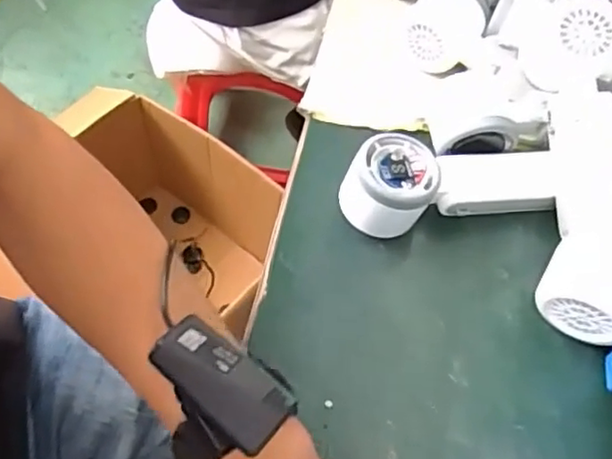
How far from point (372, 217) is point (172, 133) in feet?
2.25

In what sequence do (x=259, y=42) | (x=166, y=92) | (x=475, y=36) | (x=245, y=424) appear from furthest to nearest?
(x=166, y=92) > (x=259, y=42) > (x=475, y=36) > (x=245, y=424)

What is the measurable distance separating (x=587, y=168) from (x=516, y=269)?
8.7 centimetres

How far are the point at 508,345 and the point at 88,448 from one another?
0.34m

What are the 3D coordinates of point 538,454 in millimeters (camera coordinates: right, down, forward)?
(138, 134, 402)

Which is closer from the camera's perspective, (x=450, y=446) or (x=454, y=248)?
(x=450, y=446)

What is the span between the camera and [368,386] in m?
0.41

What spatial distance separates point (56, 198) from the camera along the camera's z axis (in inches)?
12.85

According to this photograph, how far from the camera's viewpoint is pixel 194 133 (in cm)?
102.6

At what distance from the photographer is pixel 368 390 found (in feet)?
1.33

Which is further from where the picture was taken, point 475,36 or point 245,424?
point 475,36

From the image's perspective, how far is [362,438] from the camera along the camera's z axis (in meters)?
0.40

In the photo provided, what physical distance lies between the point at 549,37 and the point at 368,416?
283 millimetres

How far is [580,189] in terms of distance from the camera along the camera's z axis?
45.8cm

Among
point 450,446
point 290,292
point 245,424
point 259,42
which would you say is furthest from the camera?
point 259,42

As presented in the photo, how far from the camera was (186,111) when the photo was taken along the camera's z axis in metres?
1.11

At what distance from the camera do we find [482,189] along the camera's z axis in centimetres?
46.0

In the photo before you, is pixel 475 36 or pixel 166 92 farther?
pixel 166 92

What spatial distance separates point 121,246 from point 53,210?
4.2 cm

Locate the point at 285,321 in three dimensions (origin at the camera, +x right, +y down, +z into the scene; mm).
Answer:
(-14, 62, 429)

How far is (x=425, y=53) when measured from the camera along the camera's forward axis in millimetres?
515

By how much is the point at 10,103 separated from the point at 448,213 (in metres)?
0.30

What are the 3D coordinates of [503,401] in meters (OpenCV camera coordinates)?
(0.122, 0.107, 0.415)
